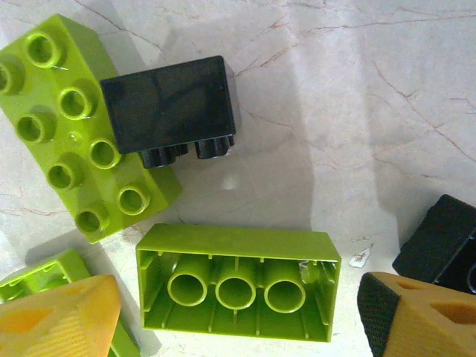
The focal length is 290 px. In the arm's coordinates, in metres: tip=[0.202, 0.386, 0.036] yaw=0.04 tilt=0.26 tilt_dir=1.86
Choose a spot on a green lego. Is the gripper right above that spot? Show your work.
Green lego: pixel (239, 282)
Spot straight below the gripper: (239, 286)
Offset right in the image ≈ -0.001 m
Offset up in the image ≈ -0.003 m
Image right, in the arm's axes = (cos(yaw), sin(yaw)) = (cos(0.04), sin(0.04)) = (0.999, 0.040)
Image up, in the arm's axes = (-sin(yaw), cos(yaw)) = (-0.040, 0.999)
Move = offset right · image right + offset up · image up = -0.001 · (0.999, 0.040) + (-0.003) · (-0.040, 0.999) = (-0.001, -0.003) m
Target = tip + move = (0.202, 0.386) + (-0.001, -0.003) = (0.201, 0.383) m
Distance to move = √((-0.001)² + (-0.003)²) = 0.003 m
Lined up (within 0.02 m)? 0.003 < 0.02, so yes
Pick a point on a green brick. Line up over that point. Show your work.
Green brick: pixel (65, 268)
Spot straight below the gripper: (239, 286)
Offset right in the image ≈ -0.065 m
Offset up in the image ≈ 0.002 m
Image right, in the arm's axes = (cos(yaw), sin(yaw)) = (cos(0.04), sin(0.04)) = (0.999, 0.040)
Image up, in the arm's axes = (-sin(yaw), cos(yaw)) = (-0.040, 0.999)
Move = offset right · image right + offset up · image up = -0.065 · (0.999, 0.040) + 0.002 · (-0.040, 0.999) = (-0.065, -0.001) m
Target = tip + move = (0.202, 0.386) + (-0.065, -0.001) = (0.137, 0.385) m
Distance to move = √((-0.065)² + (-0.001)²) = 0.065 m
Lined up before moving (within 0.02 m)? 0.065 ≥ 0.02, so no
